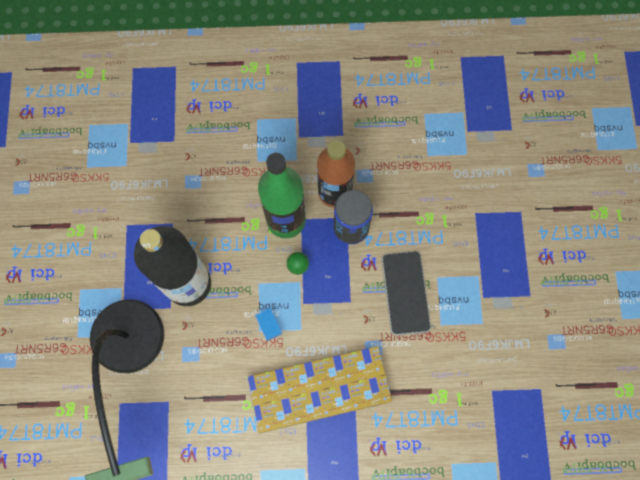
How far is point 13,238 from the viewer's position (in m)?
1.41

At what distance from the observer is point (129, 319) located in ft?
4.41

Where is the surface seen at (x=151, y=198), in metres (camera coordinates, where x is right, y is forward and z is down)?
(-0.327, 1.426, -0.081)

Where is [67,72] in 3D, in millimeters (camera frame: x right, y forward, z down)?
(-516, 1501, -342)

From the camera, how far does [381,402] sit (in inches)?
50.91

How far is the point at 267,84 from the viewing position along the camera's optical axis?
1490mm

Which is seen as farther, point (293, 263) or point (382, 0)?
point (382, 0)

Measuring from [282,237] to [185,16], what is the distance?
50.02 inches

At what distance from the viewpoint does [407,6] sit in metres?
2.38

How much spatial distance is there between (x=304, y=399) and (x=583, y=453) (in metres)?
0.50

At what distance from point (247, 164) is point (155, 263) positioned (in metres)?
0.39

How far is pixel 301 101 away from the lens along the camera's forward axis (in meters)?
1.48

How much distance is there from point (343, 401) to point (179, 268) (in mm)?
385

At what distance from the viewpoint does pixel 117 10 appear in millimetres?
2386

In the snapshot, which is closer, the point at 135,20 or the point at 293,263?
the point at 293,263

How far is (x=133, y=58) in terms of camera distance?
1.51m

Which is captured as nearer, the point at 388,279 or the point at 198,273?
the point at 198,273
